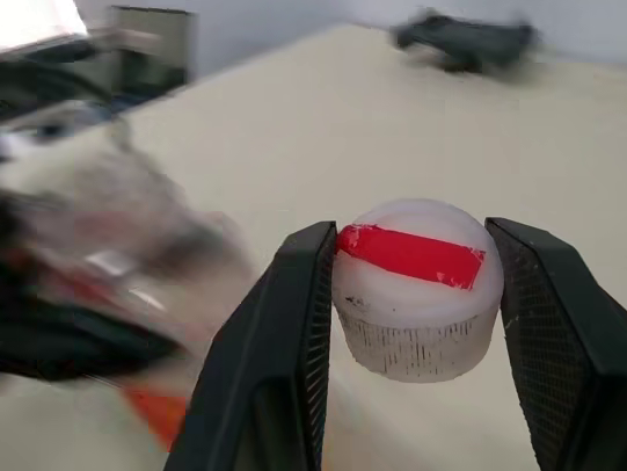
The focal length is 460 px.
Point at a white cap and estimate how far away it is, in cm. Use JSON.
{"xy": [417, 285], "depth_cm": 8.1}
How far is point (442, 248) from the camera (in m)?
0.084
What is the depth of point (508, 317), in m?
0.084
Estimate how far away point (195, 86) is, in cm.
77.2
